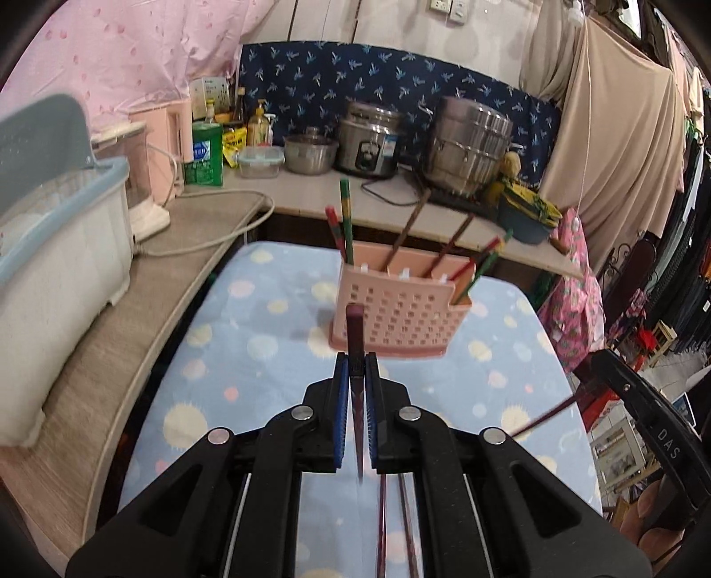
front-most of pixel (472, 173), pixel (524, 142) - Pixel (472, 173)
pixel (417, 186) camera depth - 38.4 in
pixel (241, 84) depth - 34.7 in
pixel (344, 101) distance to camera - 37.4 in
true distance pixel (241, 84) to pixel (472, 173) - 40.8 in
